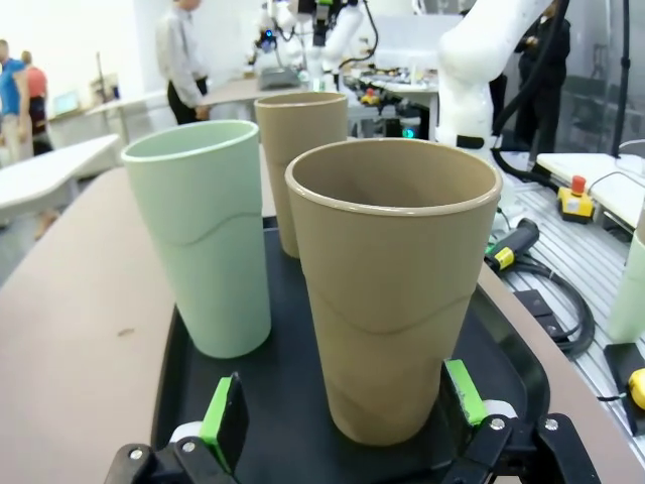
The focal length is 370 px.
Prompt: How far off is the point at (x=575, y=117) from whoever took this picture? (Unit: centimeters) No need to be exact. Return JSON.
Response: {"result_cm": 316}

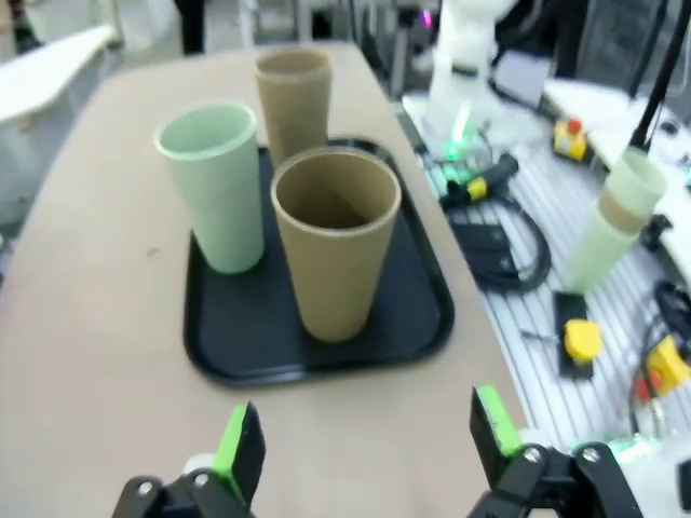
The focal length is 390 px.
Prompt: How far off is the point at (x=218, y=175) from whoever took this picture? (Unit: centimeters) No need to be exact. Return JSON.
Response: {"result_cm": 30}

